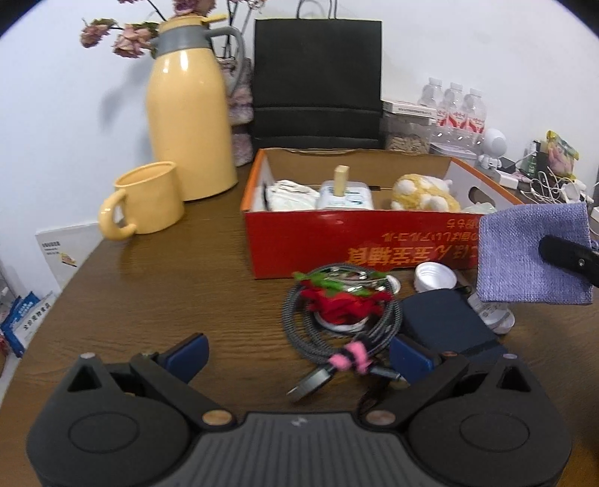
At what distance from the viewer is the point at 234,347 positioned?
20.2cm

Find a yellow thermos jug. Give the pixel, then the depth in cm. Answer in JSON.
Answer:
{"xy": [187, 124], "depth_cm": 35.1}

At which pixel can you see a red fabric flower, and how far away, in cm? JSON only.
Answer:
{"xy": [340, 304], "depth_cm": 18.2}

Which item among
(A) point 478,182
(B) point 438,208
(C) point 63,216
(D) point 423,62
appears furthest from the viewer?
(C) point 63,216

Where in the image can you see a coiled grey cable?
(337, 337)

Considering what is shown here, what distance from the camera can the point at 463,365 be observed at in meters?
0.081

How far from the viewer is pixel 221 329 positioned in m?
0.216

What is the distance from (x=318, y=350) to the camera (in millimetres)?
179

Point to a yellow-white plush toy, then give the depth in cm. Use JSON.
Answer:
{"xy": [423, 193], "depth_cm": 31.8}

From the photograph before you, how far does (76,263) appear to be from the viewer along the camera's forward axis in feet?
2.723

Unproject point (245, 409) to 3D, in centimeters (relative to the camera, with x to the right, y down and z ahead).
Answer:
(-3.5, 9.0, 16.2)

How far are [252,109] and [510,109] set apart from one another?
71.6 cm

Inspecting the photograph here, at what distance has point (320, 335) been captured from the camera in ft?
0.657

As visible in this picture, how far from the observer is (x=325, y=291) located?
188mm

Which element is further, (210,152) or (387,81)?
(387,81)

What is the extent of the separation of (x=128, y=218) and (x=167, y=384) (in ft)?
1.114

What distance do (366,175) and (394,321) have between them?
31.7 centimetres

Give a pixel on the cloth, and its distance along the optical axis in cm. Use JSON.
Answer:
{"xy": [531, 255], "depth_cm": 16.0}

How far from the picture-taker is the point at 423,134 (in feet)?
1.638

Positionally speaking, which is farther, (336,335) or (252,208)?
(252,208)

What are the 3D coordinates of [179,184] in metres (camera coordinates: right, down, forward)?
(-0.190, -0.136, 0.398)

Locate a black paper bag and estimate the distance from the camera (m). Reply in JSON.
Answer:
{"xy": [318, 78], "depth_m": 0.446}

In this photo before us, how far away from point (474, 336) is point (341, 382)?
0.100 metres
